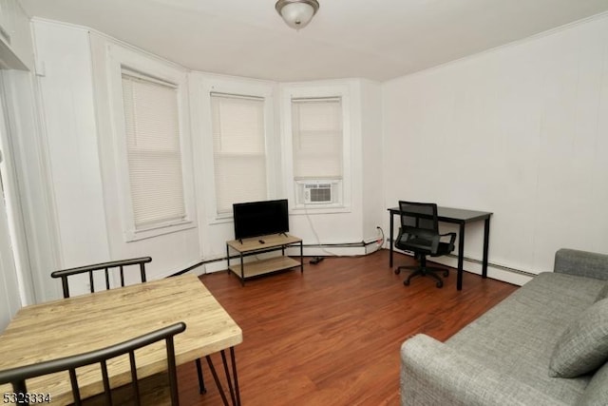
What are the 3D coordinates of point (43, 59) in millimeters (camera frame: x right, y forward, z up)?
(-2151, 2406, 1183)

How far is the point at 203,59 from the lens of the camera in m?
3.29

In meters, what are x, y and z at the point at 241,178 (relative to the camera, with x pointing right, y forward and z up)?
(-0.87, 4.08, 0.35)

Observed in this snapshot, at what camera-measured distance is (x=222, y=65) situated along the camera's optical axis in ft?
11.4

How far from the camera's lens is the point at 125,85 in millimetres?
2973

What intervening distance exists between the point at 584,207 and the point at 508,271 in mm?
967

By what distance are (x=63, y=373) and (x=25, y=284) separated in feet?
5.70

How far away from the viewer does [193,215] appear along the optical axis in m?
3.74

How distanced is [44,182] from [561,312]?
381 cm

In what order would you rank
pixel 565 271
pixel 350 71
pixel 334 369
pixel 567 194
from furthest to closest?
pixel 350 71
pixel 567 194
pixel 565 271
pixel 334 369

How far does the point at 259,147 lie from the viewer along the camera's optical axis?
4176mm

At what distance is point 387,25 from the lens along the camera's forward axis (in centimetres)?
259

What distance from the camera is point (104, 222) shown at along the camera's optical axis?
2.72 m

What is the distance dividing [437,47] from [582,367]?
10.0ft

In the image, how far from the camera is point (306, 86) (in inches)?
166

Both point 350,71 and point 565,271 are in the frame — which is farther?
point 350,71

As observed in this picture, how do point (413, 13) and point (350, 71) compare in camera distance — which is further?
point (350, 71)

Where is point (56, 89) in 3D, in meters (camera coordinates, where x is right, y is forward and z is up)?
(-2.10, 2.48, 0.96)

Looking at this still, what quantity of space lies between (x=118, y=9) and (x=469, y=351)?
10.9ft

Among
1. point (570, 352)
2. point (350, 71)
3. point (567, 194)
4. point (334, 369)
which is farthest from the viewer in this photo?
point (350, 71)

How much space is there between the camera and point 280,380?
1.90 metres

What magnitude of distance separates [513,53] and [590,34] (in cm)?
60

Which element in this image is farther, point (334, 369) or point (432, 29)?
point (432, 29)
